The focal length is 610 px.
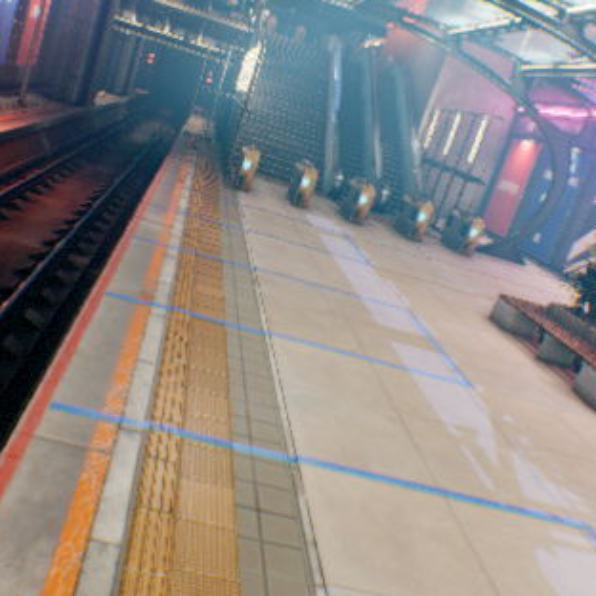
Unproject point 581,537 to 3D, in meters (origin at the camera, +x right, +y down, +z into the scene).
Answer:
(2.79, 2.32, 6.67)

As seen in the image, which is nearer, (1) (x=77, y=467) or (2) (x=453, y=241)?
(1) (x=77, y=467)

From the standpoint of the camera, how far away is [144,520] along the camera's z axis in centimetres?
472

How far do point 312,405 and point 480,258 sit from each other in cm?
1606

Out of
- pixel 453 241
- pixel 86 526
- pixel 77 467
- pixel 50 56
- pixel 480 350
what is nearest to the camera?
pixel 86 526

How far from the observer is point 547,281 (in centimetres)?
2176

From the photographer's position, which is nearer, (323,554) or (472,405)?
(323,554)

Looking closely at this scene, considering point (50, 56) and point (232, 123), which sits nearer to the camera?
point (232, 123)

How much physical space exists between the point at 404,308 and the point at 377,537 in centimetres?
739

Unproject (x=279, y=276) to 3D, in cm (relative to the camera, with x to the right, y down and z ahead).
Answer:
(-37, -47, 1178)

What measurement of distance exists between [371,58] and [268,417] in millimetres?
28154

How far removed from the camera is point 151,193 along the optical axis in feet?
49.3

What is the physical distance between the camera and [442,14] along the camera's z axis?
29372 millimetres

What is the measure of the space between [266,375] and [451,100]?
24.5 m

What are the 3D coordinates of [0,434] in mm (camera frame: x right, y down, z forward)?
(-3493, 1564, 7223)

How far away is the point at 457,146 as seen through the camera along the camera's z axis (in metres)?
29.3

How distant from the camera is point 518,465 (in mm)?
7704

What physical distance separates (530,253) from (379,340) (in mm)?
17350

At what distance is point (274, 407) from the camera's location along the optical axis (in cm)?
700

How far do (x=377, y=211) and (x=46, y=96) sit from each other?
16163mm

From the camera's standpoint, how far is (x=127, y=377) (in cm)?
653

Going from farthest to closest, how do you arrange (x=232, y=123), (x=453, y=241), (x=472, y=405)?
(x=232, y=123) → (x=453, y=241) → (x=472, y=405)

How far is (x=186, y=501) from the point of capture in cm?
508
